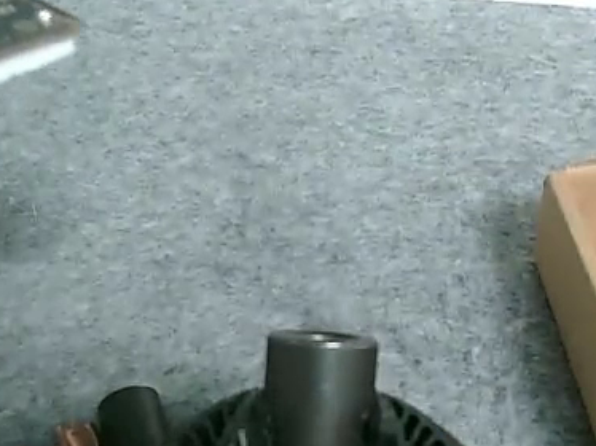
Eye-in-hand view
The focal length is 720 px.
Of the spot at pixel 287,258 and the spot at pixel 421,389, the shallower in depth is the spot at pixel 421,389.
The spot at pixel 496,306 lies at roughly twenty-four centimetres from the camera.
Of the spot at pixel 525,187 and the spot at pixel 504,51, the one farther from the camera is the spot at pixel 504,51.
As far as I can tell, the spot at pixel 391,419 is twelve centimetres from the camera.
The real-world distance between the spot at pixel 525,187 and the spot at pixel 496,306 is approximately seven centimetres.
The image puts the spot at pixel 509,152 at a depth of thirty centimetres.
